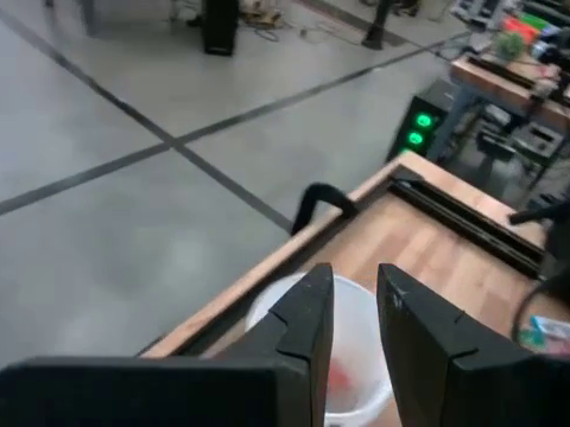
how far away is the surface at [26, 104] from the camera in this shot
Use metres. Roughly is fine. Format: JSON
=> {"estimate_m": 2.3}
how far the surface at [512, 354] from the surface at [26, 104]
Use metres. Roughly is fine. Format: JSON
=> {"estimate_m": 2.7}
Which lies at a shorter distance from the camera: the surface at [512, 354] or the surface at [16, 293]? Format: JSON
=> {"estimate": "surface at [512, 354]"}
Which is farther from the spot the photo was taken from, the surface at [327, 83] or the surface at [469, 383]? Format: JSON
=> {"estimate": "surface at [327, 83]"}
What's the camera depth reading for the surface at [5, 20] in metres? Roughly is fine. Format: JSON
=> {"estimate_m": 2.9}
Taking depth into account, what's the distance between the surface at [327, 83] and the surface at [16, 293] in metres? Roughly is fine. Format: JSON
=> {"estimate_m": 2.7}
The surface at [5, 20] is how far from the surface at [469, 383] in metres? Roughly is fine. Format: JSON
=> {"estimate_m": 3.8}
How far does the camera sit from the surface at [175, 76] in metres? Roughly is fine. Format: JSON
=> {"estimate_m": 2.9}
